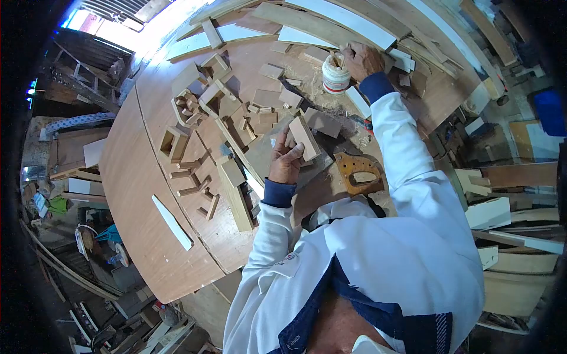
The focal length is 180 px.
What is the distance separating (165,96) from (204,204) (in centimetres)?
55.3

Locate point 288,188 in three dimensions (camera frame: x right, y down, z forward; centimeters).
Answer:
(-1.0, 1.3, 40.0)

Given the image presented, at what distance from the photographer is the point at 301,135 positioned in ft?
1.257

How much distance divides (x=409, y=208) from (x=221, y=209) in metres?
0.564

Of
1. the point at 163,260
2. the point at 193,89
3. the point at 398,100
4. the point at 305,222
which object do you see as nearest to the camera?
the point at 398,100

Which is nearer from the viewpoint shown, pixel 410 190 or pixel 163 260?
pixel 410 190

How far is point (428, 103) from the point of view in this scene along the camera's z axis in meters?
0.441

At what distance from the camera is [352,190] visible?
48.8 cm

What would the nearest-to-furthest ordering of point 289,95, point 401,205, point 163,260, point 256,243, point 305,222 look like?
1. point 401,205
2. point 256,243
3. point 305,222
4. point 289,95
5. point 163,260

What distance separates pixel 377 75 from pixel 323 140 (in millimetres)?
250

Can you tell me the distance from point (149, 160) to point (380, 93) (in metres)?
0.935

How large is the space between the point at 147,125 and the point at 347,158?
0.938m

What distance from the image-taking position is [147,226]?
0.688 metres

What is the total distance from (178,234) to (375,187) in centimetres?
77.1

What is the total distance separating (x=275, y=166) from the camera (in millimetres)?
379

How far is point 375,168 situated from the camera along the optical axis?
1.577 feet

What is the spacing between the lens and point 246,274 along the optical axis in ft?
1.178

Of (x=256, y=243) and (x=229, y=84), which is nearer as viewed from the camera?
(x=256, y=243)

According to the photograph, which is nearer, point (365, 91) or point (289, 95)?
point (365, 91)

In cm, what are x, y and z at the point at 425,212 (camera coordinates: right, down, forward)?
(19.6, 4.3, 21.6)

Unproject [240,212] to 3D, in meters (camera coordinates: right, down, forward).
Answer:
(-0.169, 0.093, 0.558)

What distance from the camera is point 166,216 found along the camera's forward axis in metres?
0.656

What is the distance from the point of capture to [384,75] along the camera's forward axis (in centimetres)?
28.7
